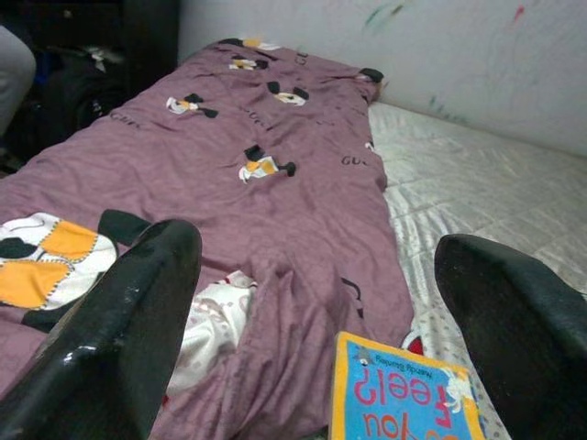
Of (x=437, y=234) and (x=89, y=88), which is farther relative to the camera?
(x=89, y=88)

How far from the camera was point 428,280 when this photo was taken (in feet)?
1.933

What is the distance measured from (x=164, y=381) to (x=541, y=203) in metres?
1.106

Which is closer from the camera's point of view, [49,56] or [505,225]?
[505,225]

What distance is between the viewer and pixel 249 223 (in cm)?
56.5

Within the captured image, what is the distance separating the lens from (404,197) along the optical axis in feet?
2.636

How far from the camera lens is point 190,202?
0.591 meters

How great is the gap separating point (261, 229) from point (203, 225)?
0.281 feet

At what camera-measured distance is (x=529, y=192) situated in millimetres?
1002

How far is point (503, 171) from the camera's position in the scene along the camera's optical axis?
109.4cm

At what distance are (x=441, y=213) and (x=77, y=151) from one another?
71.0 cm

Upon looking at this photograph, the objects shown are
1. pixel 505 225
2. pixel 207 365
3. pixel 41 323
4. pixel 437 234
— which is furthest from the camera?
pixel 505 225

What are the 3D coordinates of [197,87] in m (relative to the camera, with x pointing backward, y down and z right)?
(-1.008, -0.354, -0.266)

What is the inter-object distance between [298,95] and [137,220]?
2.449ft

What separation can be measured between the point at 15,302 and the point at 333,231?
0.410m

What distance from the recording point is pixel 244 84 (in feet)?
3.555

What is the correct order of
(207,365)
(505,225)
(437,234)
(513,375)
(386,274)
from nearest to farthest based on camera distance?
(513,375)
(207,365)
(386,274)
(437,234)
(505,225)

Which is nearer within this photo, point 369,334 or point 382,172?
point 369,334

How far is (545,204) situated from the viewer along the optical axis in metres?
0.960

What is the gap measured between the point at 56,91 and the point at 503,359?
1195 millimetres

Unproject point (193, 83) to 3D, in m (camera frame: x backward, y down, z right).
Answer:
(-1.019, -0.368, -0.279)

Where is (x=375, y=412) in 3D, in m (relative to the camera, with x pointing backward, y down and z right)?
(-0.362, 0.190, 0.078)

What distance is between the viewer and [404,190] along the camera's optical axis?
0.835 m
